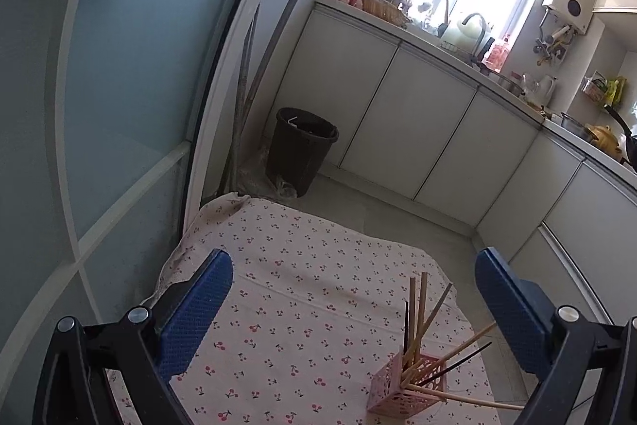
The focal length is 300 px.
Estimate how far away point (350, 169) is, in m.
1.421
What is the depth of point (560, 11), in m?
1.337
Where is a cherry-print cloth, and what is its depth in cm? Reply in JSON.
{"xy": [310, 317], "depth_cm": 45.5}
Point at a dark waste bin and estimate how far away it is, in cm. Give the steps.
Pixel: (302, 139)
Opposite edges: (272, 138), (321, 163)
Span in pixels = sqrt((321 - 272)**2 + (163 - 138)**2) = 55 px
True span ~ 21.1 cm
Depth = focal length * true span / span in pixels = 300 * 21.1 / 55 = 115.1 cm
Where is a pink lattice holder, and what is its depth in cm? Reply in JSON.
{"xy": [388, 400], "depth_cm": 31.1}
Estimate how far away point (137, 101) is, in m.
0.230
